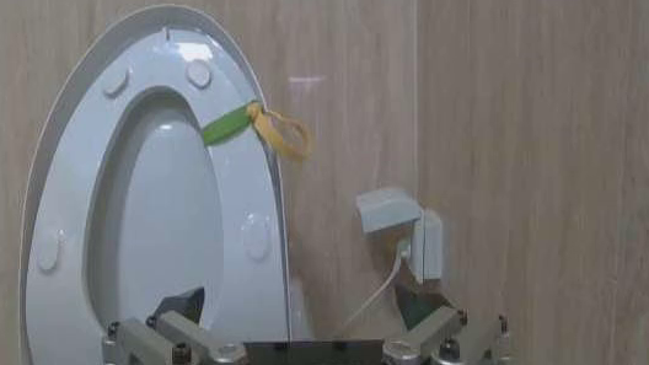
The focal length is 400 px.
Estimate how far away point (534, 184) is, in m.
0.480
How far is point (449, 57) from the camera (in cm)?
71.6
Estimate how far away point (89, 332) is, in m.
0.548
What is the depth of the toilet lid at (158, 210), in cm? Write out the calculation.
True size: about 36.6 cm
Opposite edges: (23, 217), (282, 204)
Size in pixels = sqrt((282 - 23)^2 + (217 - 204)^2) = 259 px
Distance from the camera = focal length * true size / size in pixels = 400 * 36.6 / 259 = 56.5 cm
